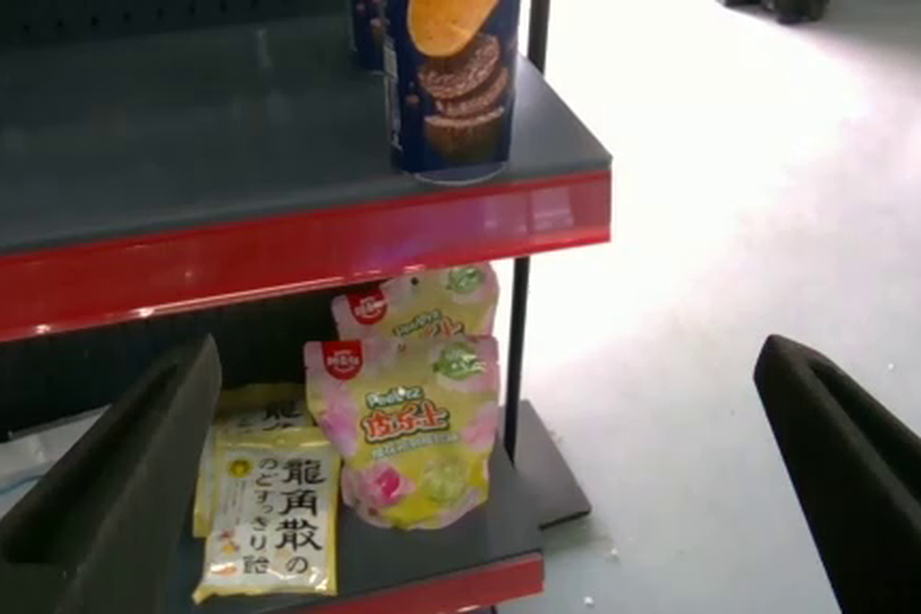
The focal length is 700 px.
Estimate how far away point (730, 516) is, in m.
1.39
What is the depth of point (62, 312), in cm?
34.1
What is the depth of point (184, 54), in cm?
51.6
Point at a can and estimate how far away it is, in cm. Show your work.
Position in the image: (448, 35)
Edge pixels: (386, 91), (512, 91)
Size in the image = 512 - 386 = 126 px
Actual size ≈ 6.1 cm
Depth = focal length · actual size / size in the image = 700 · 6.1 / 126 = 33.9 cm
